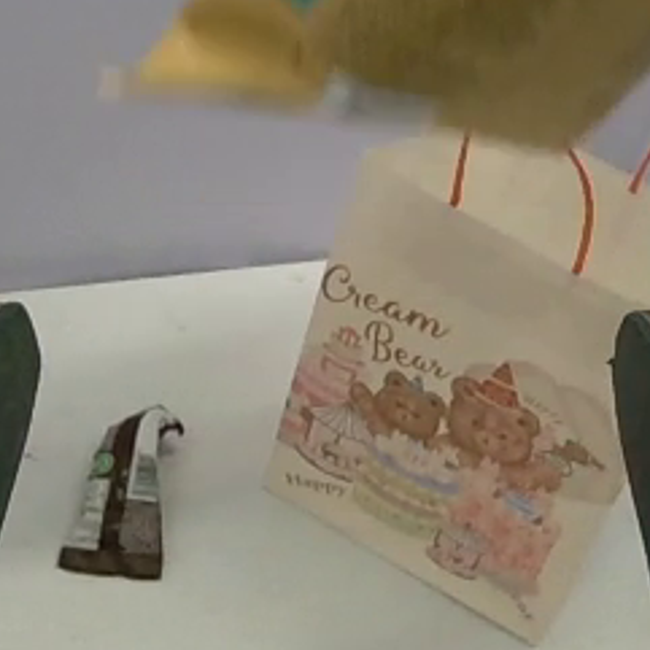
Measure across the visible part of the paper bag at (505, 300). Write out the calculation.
Physical size ≈ 28.8 cm
Opposite edges: (381, 553), (575, 159)
Size in the image = √((575 - 381)² + (553 - 159)²) = 439 px
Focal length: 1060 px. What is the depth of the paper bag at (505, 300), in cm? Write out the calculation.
Distance = focal length · physical size / size in the image = 1060 · 28.8 / 439 = 69.5 cm
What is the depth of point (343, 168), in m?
0.93
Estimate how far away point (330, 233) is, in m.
0.96
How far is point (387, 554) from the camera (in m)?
0.70
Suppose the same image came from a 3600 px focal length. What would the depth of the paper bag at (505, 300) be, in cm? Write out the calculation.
Distance = focal length · physical size / size in the image = 3600 · 28.8 / 439 = 236.2 cm
